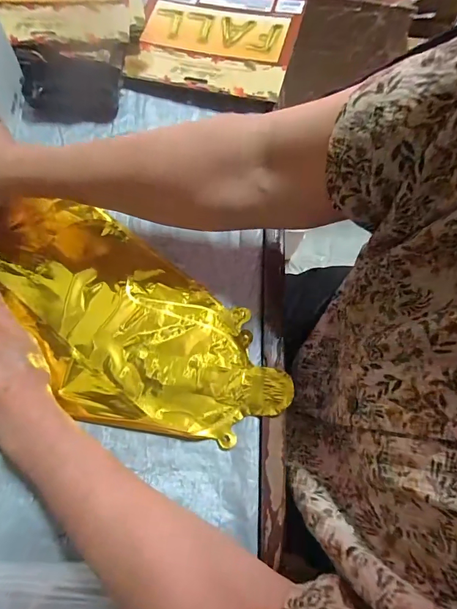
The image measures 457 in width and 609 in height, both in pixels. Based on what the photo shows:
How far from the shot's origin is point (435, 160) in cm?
22.7

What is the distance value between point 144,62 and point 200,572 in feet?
1.684

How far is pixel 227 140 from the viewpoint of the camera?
0.958 feet

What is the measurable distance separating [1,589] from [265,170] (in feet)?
1.246

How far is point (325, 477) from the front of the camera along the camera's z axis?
308 mm

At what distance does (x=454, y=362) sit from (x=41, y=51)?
0.509m

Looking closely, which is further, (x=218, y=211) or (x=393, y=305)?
(x=218, y=211)

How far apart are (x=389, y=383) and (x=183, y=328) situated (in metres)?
0.189

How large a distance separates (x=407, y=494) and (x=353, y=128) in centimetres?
21.4

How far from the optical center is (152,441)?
326 mm

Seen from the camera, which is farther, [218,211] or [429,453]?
[218,211]

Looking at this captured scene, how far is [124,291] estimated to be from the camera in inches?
14.79

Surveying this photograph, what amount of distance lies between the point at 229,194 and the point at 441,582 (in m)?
0.275

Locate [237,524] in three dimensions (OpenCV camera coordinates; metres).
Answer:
(0.006, 0.187, 0.305)

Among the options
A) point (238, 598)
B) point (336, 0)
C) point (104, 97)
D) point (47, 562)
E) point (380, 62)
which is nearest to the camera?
point (238, 598)

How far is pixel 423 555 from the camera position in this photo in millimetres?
209

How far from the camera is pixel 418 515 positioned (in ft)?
0.700

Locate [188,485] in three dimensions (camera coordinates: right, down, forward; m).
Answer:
(-0.036, 0.160, 0.316)

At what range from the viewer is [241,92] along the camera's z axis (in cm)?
45.1

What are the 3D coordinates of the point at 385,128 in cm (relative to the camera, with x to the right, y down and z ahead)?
(8.5, -9.6, 23.2)

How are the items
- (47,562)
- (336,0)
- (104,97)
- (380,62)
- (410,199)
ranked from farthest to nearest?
(380,62) > (336,0) > (104,97) > (47,562) > (410,199)

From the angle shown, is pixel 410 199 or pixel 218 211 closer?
pixel 410 199

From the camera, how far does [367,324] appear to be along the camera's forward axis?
11.88 inches
